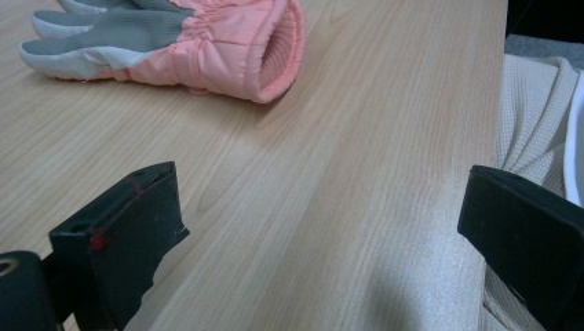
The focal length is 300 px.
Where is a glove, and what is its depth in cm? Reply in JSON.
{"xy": [219, 46], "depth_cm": 16.5}
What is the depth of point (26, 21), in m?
0.27
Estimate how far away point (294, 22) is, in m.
0.18
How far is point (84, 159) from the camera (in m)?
0.17
